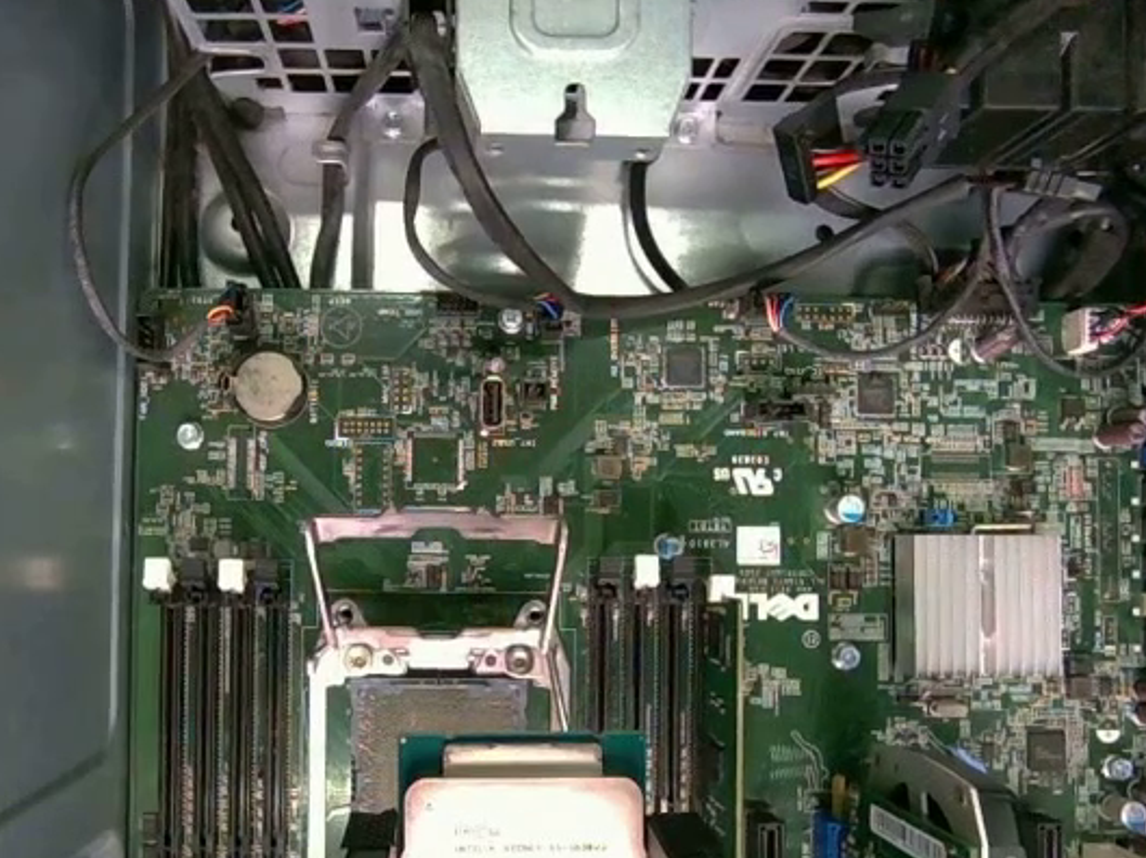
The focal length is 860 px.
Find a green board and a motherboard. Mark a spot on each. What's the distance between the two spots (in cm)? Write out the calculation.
Green board: at (692, 436), depth ≈ 25.5 cm
Motherboard: at (845, 577), depth ≈ 25.4 cm
Offset across the image ≈ 6.2 cm
Depth offset = 25.5 - 25.4 = 0.1 cm
Straight-line distance = √(offset across the image² + depth offset²) = √(6.2² + 0.1²) = 6.2 cm
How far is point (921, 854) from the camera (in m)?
0.200
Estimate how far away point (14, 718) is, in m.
0.190
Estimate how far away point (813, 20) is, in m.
0.221
